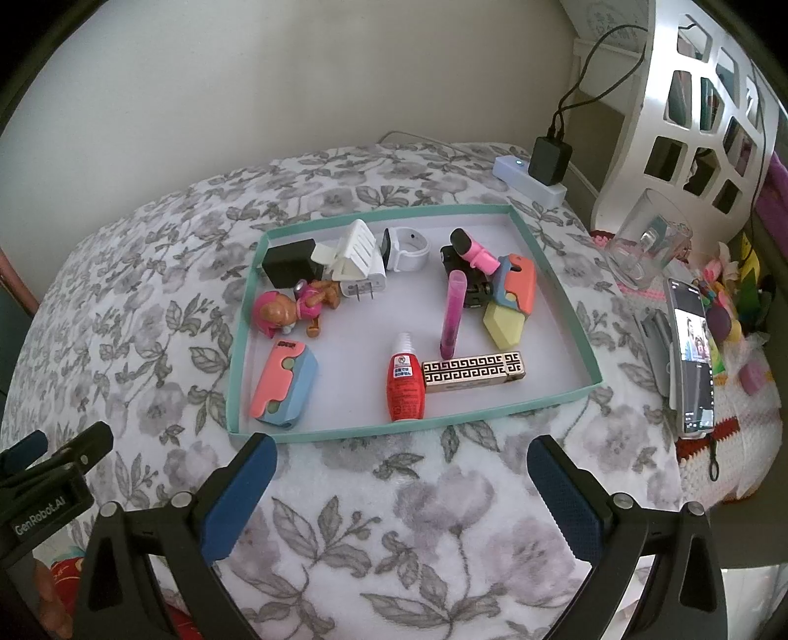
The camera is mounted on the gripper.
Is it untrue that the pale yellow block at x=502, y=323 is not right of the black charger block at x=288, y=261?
yes
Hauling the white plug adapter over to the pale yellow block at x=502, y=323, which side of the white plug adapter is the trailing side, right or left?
left
